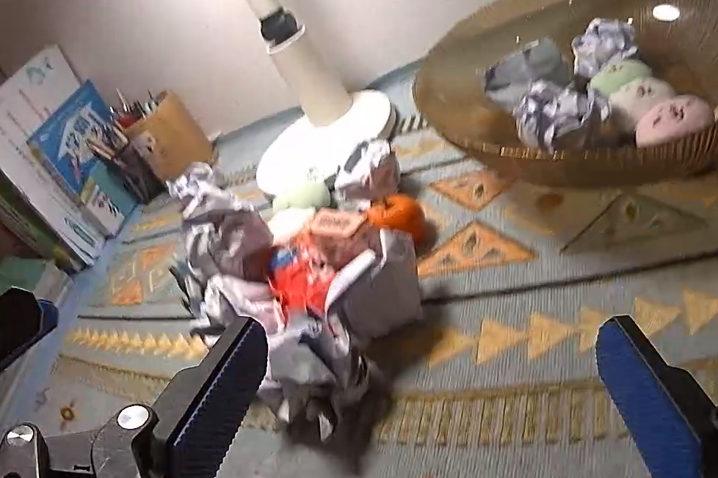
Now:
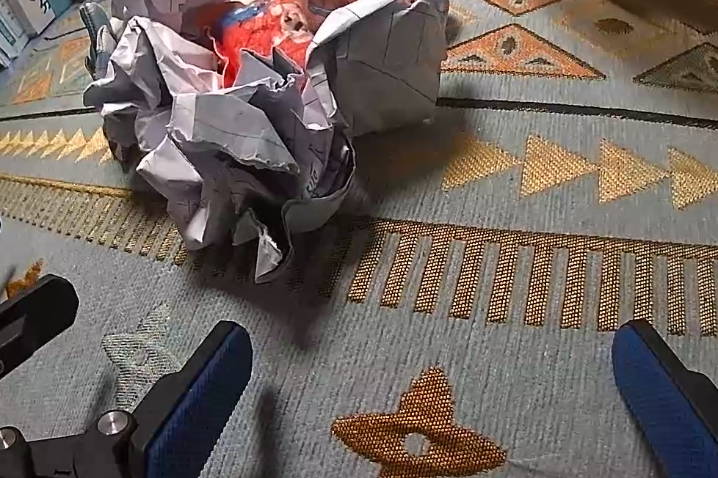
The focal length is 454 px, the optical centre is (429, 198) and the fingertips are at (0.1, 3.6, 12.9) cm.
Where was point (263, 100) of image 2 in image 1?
[307, 339]
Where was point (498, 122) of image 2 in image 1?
[462, 312]
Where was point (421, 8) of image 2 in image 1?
[388, 263]
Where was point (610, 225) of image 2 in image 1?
[535, 375]
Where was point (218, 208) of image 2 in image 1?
[294, 404]
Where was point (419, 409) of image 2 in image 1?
out of view
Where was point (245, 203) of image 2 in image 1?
[308, 398]
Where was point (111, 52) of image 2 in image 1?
[200, 301]
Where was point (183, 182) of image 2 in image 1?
[271, 388]
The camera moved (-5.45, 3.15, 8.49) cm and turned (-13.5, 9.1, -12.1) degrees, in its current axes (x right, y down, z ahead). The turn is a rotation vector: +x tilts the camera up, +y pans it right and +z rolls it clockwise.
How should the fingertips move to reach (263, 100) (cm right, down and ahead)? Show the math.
Match in image 1: (307, 339)
Lens distortion: too large to triangulate
Depth by eye ≈ 12.2 cm
Right of the camera ≈ -4.8 cm
Down from the camera ≈ -2.8 cm
Offset = (right, down, depth) - fingertips = (-4.8, -2.8, 12.2) - (0.1, 3.6, 12.9) = (-4.9, -6.4, -0.7) cm
Between the fingers? no
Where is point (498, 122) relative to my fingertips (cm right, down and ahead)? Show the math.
Match in image 1: (462, 312)
Lens distortion: small
Corrected for the turn = (462, 312) rotated by (13.5, -9.1, 12.1) degrees = (377, 200)
Parallax in x = 377 - 498 = -121 px
Pixels from centre = 377 - 429 = -52 px
Depth = (focal length · move right - pixels from centre · move ahead) / parallax = (454 · (-5.45) - (-52) · 8.49) / (-121) = (-2474.3 - (-441.48)) / (-121) = -2032.82 / (-121) = 16.8 cm
Right of the camera = (x - centre x) · depth / focal length = (498 - 429) · 16.8 / 454 = 2.6 cm
Down from the camera = (y - centre y) · depth / focal length = (122 - 198) · 16.8 / 454 = -2.8 cm
Offset = (right, down, depth) - fingertips = (2.6, -2.8, 16.8) - (0.1, 3.6, 12.9) = (2.5, -6.4, 3.9) cm
Between the fingers? no
